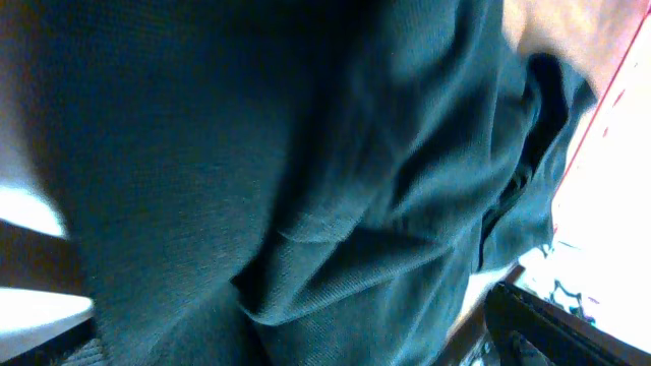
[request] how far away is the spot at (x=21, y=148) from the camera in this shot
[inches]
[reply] Maybe 2.4 in.
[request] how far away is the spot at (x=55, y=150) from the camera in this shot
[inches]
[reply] Maybe 2.6 in.
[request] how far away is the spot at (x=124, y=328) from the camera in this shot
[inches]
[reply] Maybe 2.9 in.
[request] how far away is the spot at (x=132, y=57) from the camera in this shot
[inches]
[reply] Maybe 2.7 in.
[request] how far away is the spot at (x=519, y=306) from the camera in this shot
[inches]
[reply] Maybe 3.1 in.
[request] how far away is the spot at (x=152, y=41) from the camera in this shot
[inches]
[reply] Maybe 2.7 in.
